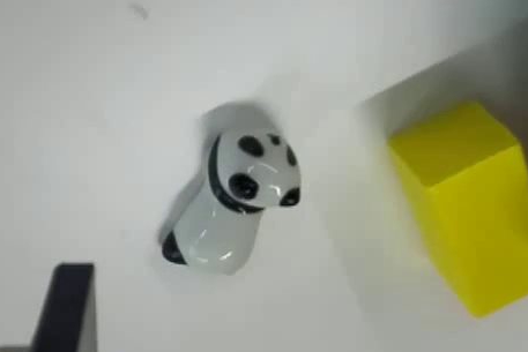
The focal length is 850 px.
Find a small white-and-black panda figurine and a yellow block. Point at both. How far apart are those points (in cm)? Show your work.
Small white-and-black panda figurine: pixel (251, 184), depth ≈ 24.0 cm
Yellow block: pixel (456, 155), depth ≈ 24.9 cm
Offset in the image plane ≈ 6.2 cm
Depth offset = 24.9 - 24.0 = 0.9 cm
Total distance = √(offset in the image plane² + depth offset²) = √(6.2² + 0.9²) = 6.3 cm
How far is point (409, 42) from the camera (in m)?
0.25
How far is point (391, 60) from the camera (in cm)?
25.0
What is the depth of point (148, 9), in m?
0.23
